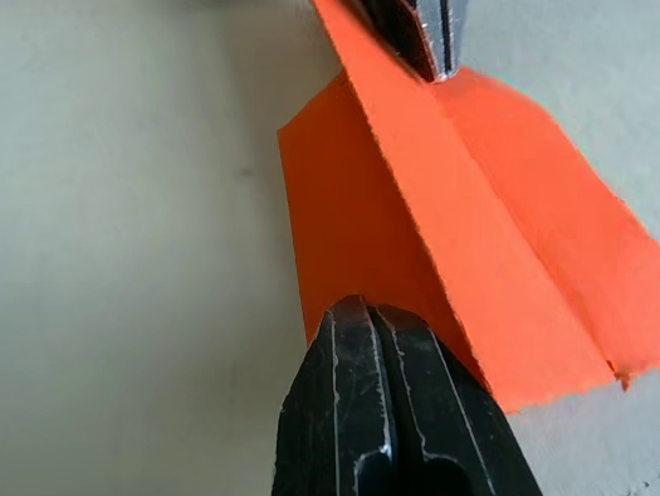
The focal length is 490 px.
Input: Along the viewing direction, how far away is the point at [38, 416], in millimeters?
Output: Around 98mm
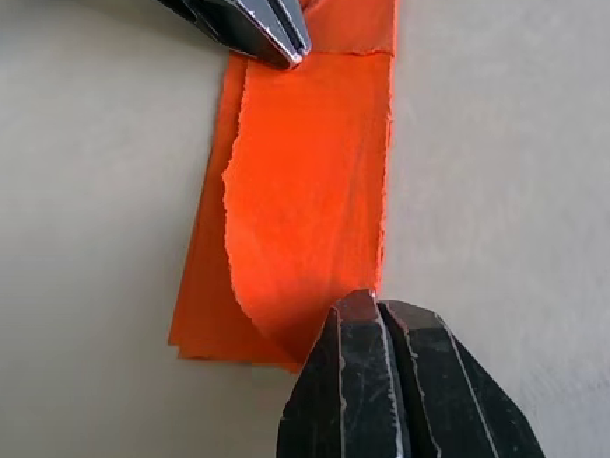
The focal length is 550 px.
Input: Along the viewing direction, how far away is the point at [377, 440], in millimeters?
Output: Around 59mm
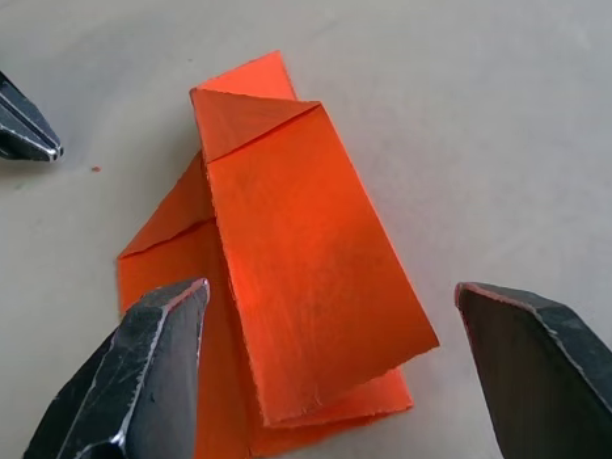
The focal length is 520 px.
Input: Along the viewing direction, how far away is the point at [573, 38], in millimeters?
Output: Around 169mm
